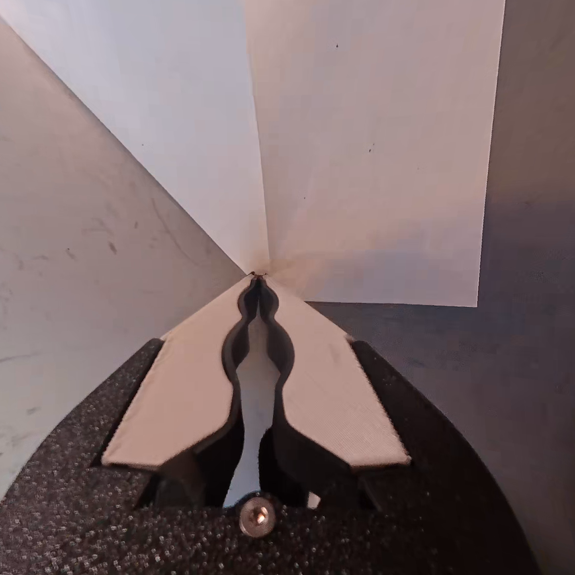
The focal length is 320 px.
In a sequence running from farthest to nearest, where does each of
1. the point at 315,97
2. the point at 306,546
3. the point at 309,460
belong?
the point at 315,97, the point at 309,460, the point at 306,546

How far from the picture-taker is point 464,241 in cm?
15.5

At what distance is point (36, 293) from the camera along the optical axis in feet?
0.50

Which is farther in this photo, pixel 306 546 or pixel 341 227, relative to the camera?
pixel 341 227

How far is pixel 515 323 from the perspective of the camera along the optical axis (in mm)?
157

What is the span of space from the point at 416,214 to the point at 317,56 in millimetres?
80

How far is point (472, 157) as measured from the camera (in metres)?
0.15

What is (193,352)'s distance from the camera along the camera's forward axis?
0.293ft

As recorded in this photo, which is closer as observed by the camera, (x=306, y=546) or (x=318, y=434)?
(x=306, y=546)

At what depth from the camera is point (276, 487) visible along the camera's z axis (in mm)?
161

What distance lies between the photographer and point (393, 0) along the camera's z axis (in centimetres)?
14.8

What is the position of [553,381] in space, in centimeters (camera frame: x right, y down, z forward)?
(12.5, 4.6, 15.9)

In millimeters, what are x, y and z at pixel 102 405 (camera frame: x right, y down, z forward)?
(-44, 28, 71)

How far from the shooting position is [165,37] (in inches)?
5.79

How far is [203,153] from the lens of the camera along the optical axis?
5.93 inches

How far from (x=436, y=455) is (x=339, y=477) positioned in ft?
0.07

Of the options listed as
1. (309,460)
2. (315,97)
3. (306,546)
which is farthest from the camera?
(315,97)

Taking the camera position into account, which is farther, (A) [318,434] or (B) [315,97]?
(B) [315,97]

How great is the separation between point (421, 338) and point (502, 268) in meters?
0.05

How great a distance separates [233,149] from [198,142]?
1.6cm

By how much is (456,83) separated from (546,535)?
222mm

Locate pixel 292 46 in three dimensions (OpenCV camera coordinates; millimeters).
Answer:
(1, -102, 148)

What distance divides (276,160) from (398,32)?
0.233 feet
